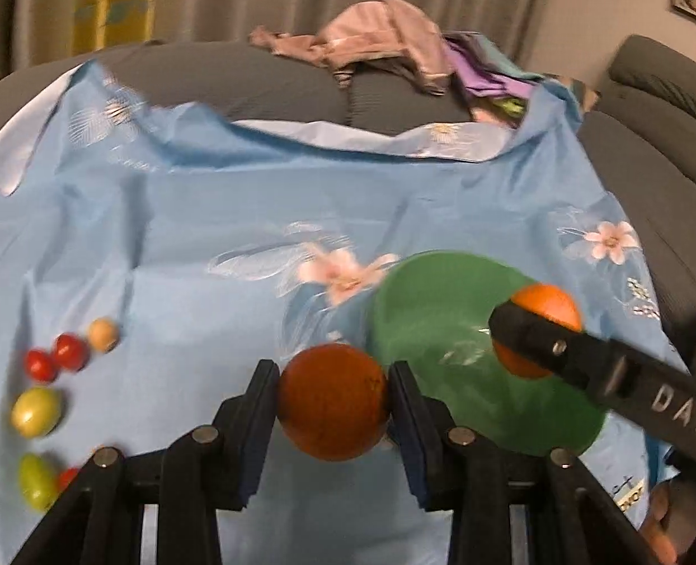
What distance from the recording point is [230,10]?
0.676m

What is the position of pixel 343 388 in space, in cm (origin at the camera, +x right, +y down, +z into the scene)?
(-0.1, 3.3, 10.3)

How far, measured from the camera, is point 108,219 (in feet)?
0.969

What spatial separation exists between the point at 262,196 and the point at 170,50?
0.351m

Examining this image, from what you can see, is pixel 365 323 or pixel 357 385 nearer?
pixel 357 385

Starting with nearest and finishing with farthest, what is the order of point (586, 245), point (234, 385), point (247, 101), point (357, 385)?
point (357, 385) < point (234, 385) < point (247, 101) < point (586, 245)

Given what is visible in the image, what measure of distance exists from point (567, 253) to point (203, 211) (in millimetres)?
594

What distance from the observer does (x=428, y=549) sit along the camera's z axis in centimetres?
17.0

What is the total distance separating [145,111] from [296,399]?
0.485 metres

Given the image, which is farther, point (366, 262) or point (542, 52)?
point (542, 52)

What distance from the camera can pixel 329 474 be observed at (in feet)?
0.669

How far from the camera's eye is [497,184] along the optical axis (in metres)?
0.602

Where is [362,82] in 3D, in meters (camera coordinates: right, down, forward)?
(0.030, -0.369, 0.556)

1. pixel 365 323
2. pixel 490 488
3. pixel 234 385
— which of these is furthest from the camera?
pixel 365 323

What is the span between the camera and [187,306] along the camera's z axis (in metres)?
0.273

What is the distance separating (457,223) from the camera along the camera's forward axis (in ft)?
1.672

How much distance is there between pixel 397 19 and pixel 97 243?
61.3cm

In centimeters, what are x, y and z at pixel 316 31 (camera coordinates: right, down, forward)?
(-8.6, -74.6, 81.5)

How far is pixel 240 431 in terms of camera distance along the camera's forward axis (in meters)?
0.078

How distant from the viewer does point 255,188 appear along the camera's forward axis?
470 mm

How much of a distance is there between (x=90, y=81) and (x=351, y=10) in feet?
1.608

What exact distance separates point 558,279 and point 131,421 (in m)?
0.566
